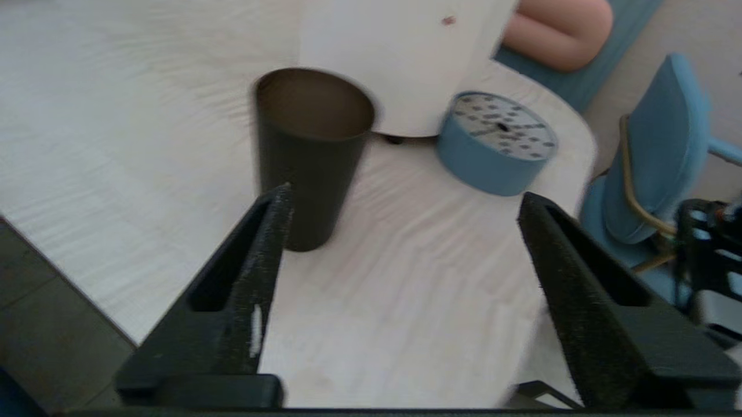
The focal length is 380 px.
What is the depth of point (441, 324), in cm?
28.2
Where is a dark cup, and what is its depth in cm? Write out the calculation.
Position in the image: (315, 110)
Edge pixels: (312, 69), (323, 243)
Apparent size = sqrt((323 - 312)**2 + (243 - 69)**2) = 174 px
True size ~ 12.7 cm
Distance from the camera = focal length * true size / apparent size = 380 * 12.7 / 174 = 27.7 cm
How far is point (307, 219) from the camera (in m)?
0.27
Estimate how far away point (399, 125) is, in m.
0.39
